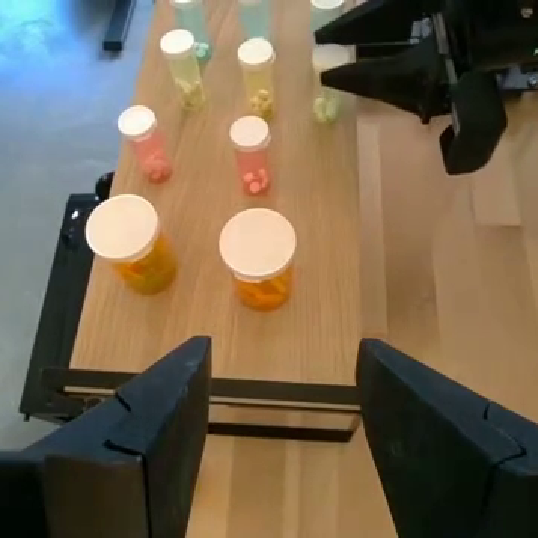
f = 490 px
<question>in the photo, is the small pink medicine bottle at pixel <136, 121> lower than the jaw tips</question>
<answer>No.</answer>
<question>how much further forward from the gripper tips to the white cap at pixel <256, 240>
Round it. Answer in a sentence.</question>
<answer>I'd say 19 cm.</answer>
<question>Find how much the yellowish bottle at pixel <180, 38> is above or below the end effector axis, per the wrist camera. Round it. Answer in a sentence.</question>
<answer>Offset is 10 cm up.</answer>
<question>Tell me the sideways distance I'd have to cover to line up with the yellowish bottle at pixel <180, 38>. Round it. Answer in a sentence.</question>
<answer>That's 6 cm left.</answer>
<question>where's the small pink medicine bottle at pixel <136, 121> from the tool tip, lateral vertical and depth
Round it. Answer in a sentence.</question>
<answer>Go 9 cm left, 4 cm up and 28 cm forward.</answer>
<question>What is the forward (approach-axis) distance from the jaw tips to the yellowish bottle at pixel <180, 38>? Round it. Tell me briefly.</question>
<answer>Something like 32 cm.</answer>
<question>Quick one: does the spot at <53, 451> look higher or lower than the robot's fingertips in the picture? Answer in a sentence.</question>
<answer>In the picture, the spot at <53, 451> appears lower than the robot's fingertips.</answer>
